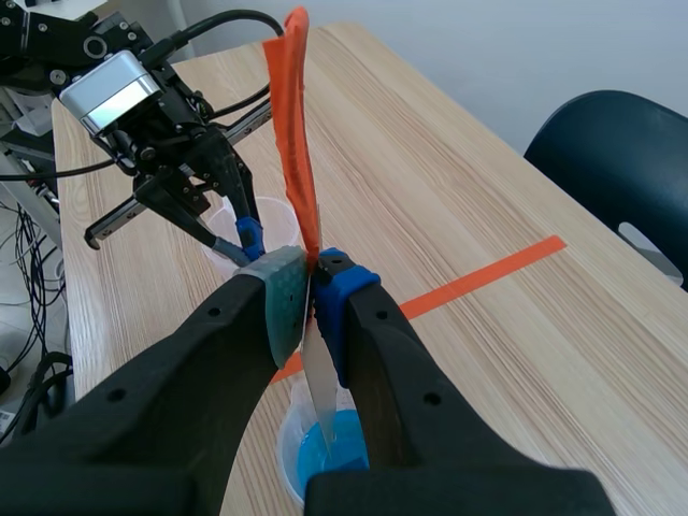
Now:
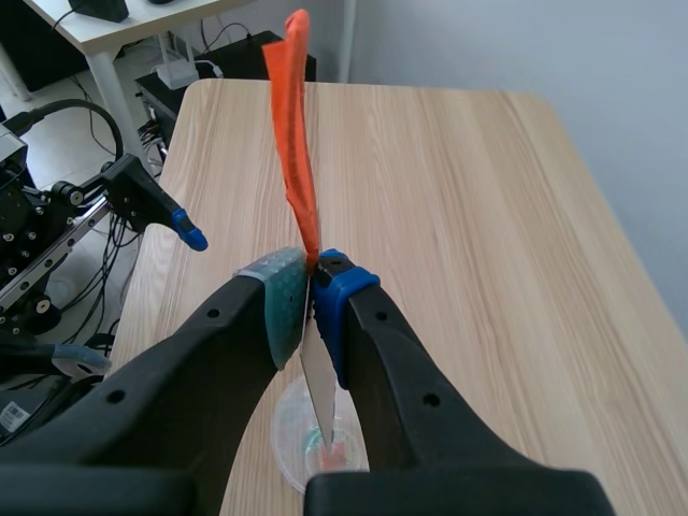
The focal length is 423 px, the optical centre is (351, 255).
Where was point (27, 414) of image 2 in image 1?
[11, 411]
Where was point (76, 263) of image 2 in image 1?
[6, 339]
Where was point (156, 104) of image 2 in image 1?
[29, 154]
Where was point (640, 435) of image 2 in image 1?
[480, 199]
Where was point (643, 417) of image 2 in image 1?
[479, 189]
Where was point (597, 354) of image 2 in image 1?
[439, 165]
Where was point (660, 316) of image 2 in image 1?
[476, 130]
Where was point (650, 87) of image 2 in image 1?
out of view
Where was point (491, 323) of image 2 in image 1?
[358, 173]
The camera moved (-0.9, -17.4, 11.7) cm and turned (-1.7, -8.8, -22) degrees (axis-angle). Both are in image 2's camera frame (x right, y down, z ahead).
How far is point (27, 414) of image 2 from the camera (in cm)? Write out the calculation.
Match in image 1: (11, 411)
Lens distortion: small
With the camera's turn undone = (11, 411) rotated by (1.7, 8.8, 22) degrees = (81, 270)
Disparity in y = 270 - 414 = -144 px
Pixels from centre = 270 - 255 = 15 px
Depth = (focal length · move down - pixels from centre · move ahead) / disparity = (423 · (-17.4) - 15 · 11.7) / (-144) = (-7360.2 - 175.5) / (-144) = -7535.7 / (-144) = 52.3 cm
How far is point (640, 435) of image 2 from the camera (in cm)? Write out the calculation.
Match in image 1: (480, 199)
Lens distortion: small
With the camera's turn undone = (480, 199) rotated by (1.7, 8.8, 22) degrees = (569, 251)
Disparity in y = 251 - 435 = -184 px
Pixels from centre = 251 - 255 = -4 px
Depth = (focal length · move down - pixels from centre · move ahead) / disparity = (423 · (-17.4) - (-4) · 11.7) / (-184) = (-7360.2 - (-46.8)) / (-184) = -7313.4 / (-184) = 39.7 cm
